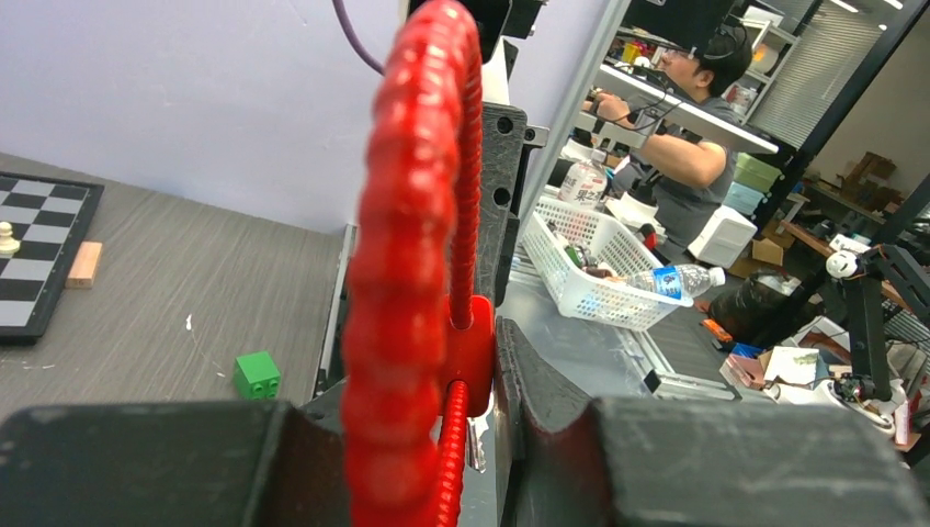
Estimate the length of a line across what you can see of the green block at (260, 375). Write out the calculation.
Real size ≈ 4.7 cm
Endpoints: (234, 375), (280, 375)
Size in pixels = 280 − 234 = 46 px
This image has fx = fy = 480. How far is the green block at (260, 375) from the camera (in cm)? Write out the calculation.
Distance from the camera = focal length × real size / size in pixels = 480 × 4.7 / 46 = 49.0 cm
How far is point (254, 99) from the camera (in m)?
0.726
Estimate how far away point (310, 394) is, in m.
0.519
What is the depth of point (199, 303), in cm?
57.2
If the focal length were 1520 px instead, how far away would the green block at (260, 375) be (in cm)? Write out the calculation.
Distance from the camera = focal length × real size / size in pixels = 1520 × 4.7 / 46 = 155.3 cm
